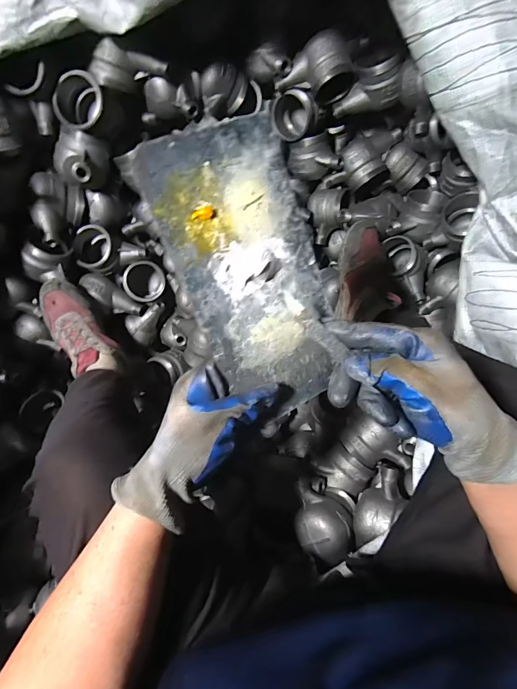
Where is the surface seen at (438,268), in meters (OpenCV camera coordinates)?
(0.341, -0.144, 0.685)

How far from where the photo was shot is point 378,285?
0.66 m

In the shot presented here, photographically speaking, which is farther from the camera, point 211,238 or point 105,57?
point 105,57

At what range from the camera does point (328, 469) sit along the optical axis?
58.4cm

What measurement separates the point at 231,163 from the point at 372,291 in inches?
17.37

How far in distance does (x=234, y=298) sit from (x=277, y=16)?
567mm

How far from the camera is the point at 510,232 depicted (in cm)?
46.5

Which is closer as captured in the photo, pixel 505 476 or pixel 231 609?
pixel 505 476

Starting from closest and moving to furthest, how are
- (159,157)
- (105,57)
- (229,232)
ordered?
(159,157)
(229,232)
(105,57)

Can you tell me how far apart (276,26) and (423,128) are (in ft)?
0.96

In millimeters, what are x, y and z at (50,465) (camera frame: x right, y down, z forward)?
(-176, 102, 305)

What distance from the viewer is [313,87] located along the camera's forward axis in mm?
603

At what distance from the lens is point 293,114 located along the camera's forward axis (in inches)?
27.26

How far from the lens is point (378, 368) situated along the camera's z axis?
0.890 feet

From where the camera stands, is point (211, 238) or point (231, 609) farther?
point (231, 609)

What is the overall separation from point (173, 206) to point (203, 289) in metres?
0.06

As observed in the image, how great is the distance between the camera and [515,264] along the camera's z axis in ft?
1.50

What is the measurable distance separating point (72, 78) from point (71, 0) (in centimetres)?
10.7

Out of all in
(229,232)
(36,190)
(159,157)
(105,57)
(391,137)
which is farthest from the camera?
(391,137)

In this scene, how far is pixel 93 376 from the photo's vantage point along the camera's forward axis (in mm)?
516

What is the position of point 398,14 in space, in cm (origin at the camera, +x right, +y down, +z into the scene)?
(15.7, -37.0, 40.4)

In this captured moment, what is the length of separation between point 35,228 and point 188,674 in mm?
640

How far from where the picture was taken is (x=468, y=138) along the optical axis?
0.43 meters
